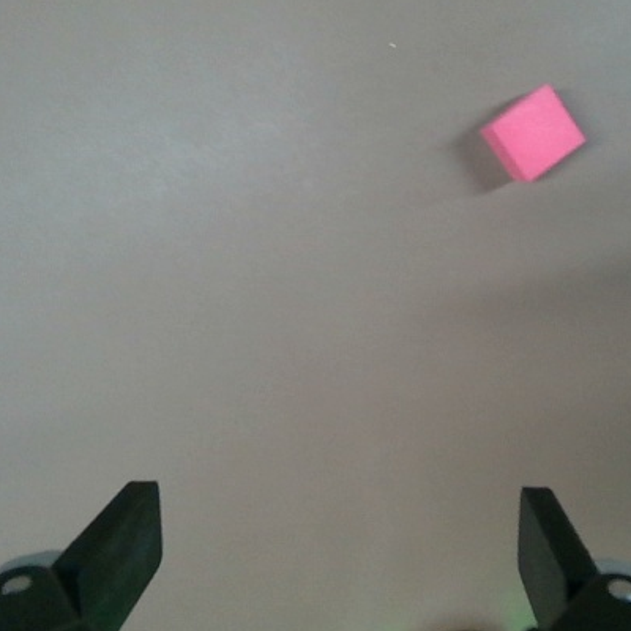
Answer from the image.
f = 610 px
Prompt: Where do I need to move, side to side and up and down, to be pointing at the pink cube located at x=537, y=133?
Response: 14.5 cm to the right and 16.5 cm up.

Prompt: How far forward until the jaws are level with the pink cube located at x=537, y=133?
Response: 37.3 cm.

